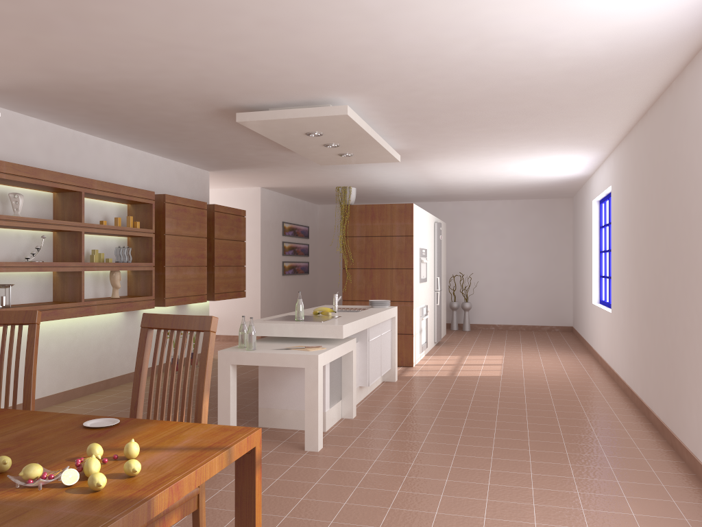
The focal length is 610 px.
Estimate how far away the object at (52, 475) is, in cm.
141.2
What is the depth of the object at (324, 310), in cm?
542.2
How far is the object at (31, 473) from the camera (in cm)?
140.2
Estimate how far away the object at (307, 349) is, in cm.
436.1
